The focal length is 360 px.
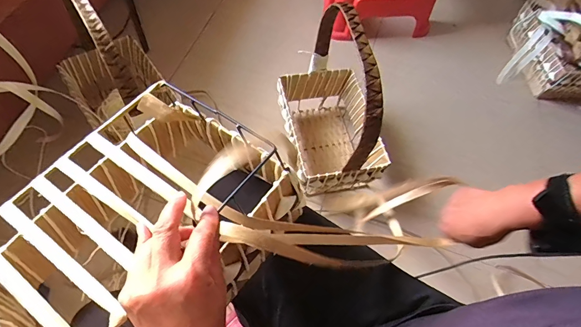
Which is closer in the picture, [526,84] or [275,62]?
[275,62]

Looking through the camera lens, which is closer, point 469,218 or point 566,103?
point 469,218

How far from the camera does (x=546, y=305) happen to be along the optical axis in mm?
259

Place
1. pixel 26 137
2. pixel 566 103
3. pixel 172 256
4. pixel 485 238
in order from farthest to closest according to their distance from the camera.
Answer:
pixel 566 103
pixel 26 137
pixel 485 238
pixel 172 256

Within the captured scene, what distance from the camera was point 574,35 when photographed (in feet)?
4.202

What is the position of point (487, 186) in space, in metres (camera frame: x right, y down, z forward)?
(1.011, 0.121, 1.893)

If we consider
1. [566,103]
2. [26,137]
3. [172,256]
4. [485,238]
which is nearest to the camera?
[172,256]

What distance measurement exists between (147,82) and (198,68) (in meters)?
0.182

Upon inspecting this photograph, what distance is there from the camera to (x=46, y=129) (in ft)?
3.488

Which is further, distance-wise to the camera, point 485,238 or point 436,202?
point 436,202

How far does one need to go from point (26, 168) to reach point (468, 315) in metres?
1.163

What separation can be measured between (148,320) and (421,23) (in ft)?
4.916

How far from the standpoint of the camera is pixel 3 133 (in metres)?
0.776

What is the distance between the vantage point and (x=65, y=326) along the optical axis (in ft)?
0.948

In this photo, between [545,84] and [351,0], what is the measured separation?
0.759 m

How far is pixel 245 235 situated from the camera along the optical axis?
0.321m

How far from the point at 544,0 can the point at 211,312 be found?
5.517ft

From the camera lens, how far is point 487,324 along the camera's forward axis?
0.257m

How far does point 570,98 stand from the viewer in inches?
53.56

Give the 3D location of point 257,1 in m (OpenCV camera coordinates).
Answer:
(-0.148, -0.713, 1.602)

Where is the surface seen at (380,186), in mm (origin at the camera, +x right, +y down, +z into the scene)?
(266, 70, 1087)

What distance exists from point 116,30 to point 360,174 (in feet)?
3.401

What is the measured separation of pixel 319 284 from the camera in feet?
1.526
